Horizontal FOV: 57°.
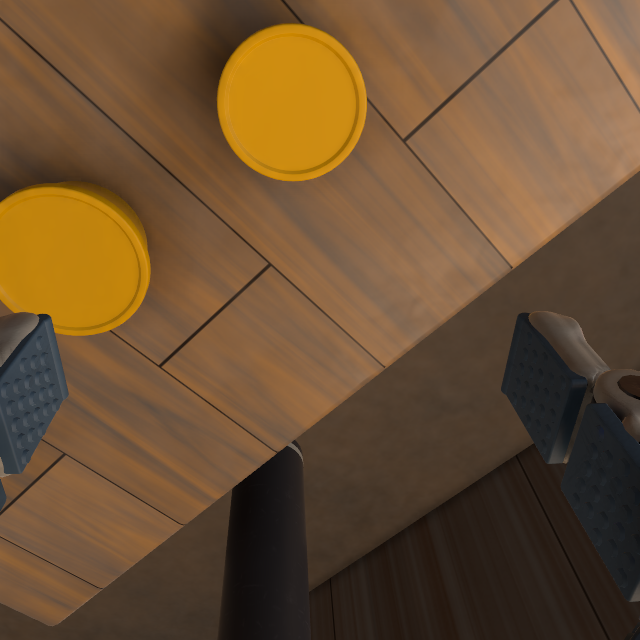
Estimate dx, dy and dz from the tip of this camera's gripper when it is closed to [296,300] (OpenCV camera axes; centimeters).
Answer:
(-1.3, -2.4, 35.0)

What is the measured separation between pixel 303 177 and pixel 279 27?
0.296ft

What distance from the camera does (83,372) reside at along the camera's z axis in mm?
513

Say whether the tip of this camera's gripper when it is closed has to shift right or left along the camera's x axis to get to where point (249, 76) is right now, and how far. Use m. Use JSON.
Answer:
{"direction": "left", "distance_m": 0.036}

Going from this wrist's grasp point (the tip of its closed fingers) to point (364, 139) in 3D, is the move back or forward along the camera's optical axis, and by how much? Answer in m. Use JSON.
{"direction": "forward", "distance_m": 0.288}

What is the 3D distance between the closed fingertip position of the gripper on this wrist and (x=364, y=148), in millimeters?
323

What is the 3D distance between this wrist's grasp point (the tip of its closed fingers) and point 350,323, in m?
0.366

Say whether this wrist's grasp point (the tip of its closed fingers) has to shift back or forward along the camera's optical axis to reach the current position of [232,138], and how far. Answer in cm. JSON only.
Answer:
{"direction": "forward", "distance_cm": 23.4}

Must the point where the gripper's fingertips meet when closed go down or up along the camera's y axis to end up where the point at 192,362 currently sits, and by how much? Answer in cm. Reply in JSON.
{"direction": "down", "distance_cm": 3.0}

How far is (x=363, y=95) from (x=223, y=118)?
8.9cm

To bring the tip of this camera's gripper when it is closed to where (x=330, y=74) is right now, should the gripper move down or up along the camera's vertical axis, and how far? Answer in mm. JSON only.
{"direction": "up", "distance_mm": 159}

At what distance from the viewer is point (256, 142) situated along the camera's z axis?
37.7cm

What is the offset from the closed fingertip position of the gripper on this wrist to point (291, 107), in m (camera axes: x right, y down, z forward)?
(-0.011, -0.141, 0.228)

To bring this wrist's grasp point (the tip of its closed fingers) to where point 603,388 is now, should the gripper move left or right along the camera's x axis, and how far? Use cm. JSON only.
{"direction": "right", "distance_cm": 6.1}

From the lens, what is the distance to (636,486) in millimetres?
93

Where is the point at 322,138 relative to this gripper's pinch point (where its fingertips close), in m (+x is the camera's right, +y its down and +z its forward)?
(0.009, -0.125, 0.239)

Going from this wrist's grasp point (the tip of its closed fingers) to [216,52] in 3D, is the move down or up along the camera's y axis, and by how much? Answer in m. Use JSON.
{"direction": "up", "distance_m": 0.188}

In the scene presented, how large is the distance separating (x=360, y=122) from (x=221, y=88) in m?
0.089

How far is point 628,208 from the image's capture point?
1.270 metres

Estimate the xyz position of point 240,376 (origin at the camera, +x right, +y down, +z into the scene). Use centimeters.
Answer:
(-7.1, 5.1, 52.4)
